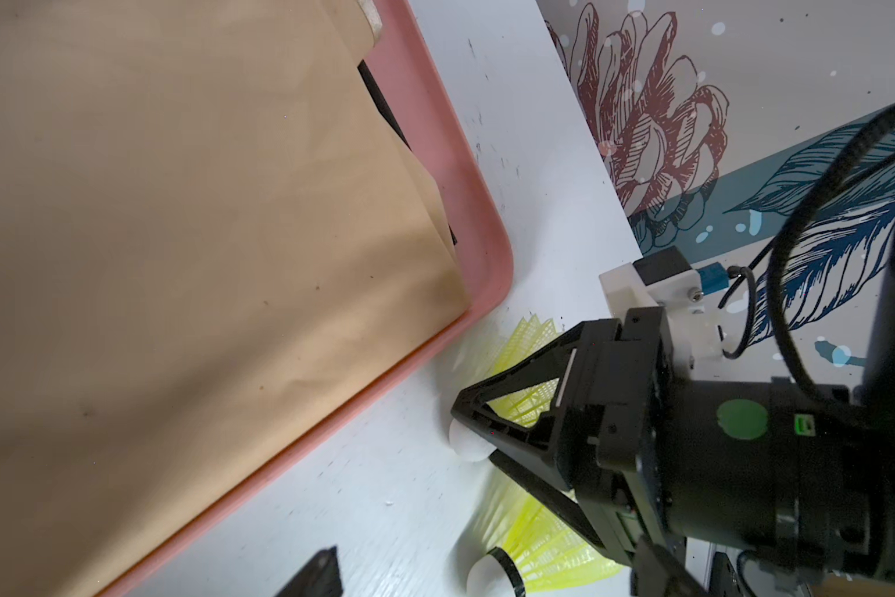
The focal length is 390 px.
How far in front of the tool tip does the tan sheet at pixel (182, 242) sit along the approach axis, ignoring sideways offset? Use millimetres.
68 mm
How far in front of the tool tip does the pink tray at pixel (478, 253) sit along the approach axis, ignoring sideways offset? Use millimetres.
175 mm
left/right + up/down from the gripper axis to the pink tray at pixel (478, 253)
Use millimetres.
9 mm left and 25 mm up
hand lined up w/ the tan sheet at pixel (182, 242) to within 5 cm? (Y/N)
N
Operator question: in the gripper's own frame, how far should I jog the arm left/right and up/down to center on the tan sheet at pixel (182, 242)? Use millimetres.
104 mm left and 57 mm up
